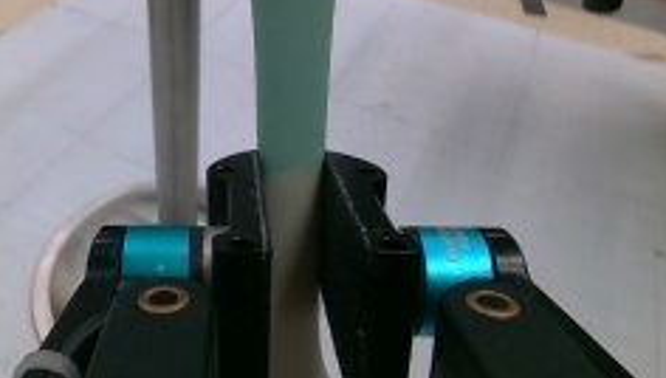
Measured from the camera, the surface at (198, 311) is 2.6 inches away.
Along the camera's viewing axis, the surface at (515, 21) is 24.4 inches out.
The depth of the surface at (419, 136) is 17.3 inches.
